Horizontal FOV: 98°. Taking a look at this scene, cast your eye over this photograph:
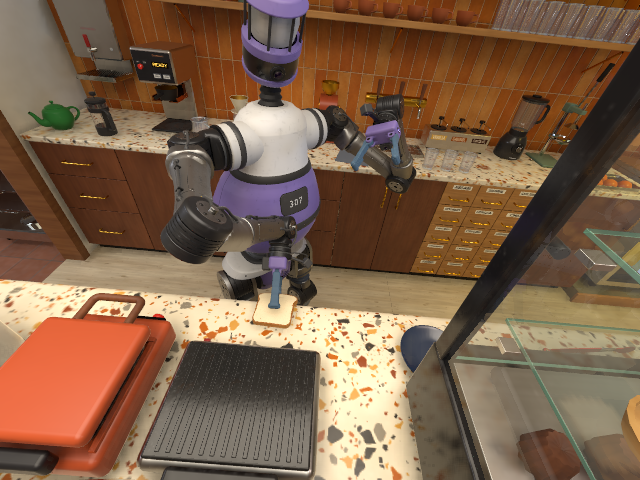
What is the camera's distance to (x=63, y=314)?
27.00 inches

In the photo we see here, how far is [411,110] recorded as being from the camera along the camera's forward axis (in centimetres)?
191.6

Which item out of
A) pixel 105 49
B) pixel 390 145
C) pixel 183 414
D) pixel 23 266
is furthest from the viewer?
pixel 23 266

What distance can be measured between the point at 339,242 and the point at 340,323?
123.6 cm

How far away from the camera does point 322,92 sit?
73.60 inches

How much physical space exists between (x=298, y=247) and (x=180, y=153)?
71.7 centimetres

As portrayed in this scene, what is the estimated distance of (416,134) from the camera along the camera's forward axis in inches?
79.56

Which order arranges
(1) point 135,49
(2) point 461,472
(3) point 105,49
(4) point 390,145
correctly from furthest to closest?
(3) point 105,49 → (1) point 135,49 → (4) point 390,145 → (2) point 461,472

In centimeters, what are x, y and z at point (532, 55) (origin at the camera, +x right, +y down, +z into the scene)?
(129.0, -112.0, 168.6)

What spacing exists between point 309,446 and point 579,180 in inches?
20.86

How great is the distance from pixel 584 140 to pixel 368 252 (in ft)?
5.796

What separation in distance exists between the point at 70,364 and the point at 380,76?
2.004 meters

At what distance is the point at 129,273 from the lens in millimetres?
2000

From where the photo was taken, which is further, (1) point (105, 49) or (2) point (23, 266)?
(2) point (23, 266)

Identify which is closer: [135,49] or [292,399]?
[292,399]

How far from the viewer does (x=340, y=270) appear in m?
2.197

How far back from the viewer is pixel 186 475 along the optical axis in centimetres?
42.6

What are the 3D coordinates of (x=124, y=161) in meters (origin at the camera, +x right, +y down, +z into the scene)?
(-1.143, -0.459, 1.625)

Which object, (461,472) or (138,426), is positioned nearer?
(461,472)

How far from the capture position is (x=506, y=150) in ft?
5.963

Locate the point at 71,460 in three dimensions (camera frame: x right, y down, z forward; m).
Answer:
(-0.379, 0.336, 0.423)

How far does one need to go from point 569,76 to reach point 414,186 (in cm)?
124.3

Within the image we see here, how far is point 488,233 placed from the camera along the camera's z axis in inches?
72.37
